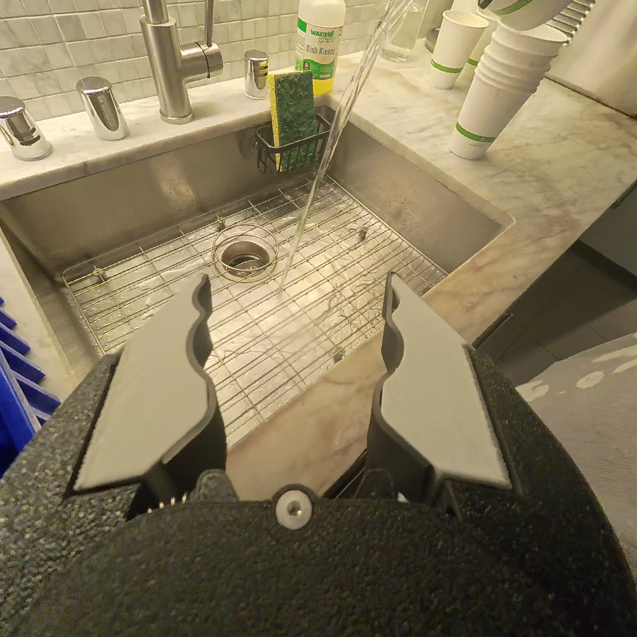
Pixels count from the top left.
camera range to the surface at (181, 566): 4.6 cm
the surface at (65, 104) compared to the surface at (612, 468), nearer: the surface at (612, 468)
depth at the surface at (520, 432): 7.2 cm
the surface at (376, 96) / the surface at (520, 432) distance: 72.8 cm
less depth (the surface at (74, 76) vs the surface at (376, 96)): the surface at (74, 76)
